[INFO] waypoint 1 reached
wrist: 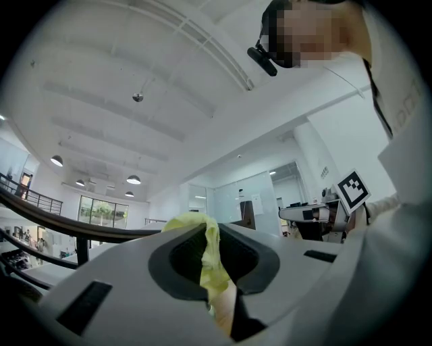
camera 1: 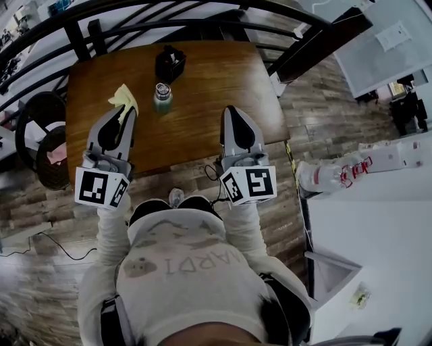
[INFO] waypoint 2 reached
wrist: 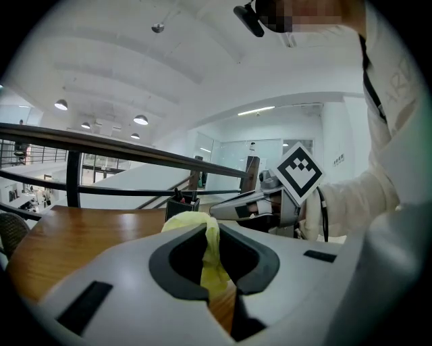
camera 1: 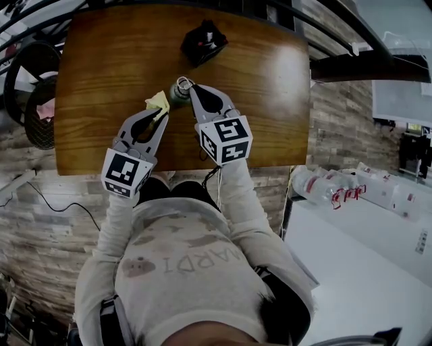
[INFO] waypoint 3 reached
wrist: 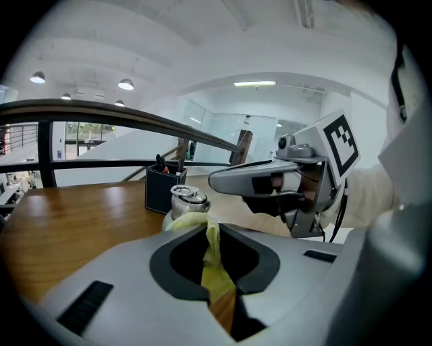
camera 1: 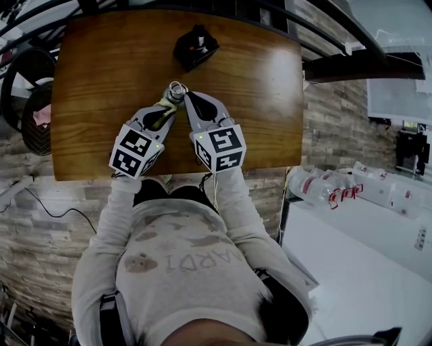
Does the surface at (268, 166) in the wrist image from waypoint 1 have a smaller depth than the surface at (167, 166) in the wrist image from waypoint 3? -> No
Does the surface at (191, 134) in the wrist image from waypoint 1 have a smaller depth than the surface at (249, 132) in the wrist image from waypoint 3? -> No
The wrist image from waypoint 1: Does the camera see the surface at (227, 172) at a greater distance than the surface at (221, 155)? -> Yes
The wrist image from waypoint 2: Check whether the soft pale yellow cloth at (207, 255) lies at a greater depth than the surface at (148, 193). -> No
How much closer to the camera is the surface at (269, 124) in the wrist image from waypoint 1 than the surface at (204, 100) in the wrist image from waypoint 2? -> 0.91 m
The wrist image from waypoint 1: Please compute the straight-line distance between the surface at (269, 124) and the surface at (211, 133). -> 1.40 m
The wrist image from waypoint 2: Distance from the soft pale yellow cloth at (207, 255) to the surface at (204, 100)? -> 3.01 m
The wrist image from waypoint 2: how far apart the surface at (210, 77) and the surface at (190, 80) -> 0.66 m
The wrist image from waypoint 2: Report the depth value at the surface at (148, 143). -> 5.35 m
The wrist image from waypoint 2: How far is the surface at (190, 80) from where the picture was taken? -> 2.45 m
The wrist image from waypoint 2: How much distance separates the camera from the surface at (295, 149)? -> 0.12 m
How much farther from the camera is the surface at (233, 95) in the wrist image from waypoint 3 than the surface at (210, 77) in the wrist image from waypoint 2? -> 0.99 m
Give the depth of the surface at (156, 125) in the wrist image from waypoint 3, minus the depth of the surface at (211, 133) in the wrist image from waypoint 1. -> -2.01 m
